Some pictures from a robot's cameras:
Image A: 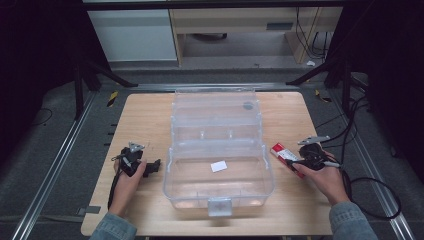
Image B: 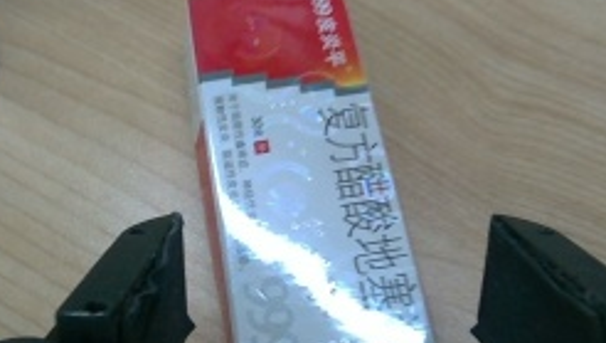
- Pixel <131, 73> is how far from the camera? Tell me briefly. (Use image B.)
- The image puts pixel <131, 73> at a depth of 156 mm.
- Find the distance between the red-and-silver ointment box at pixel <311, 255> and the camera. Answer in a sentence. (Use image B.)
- Measured from the camera, the red-and-silver ointment box at pixel <311, 255> is 110 mm away.
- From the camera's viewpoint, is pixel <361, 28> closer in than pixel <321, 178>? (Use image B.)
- No
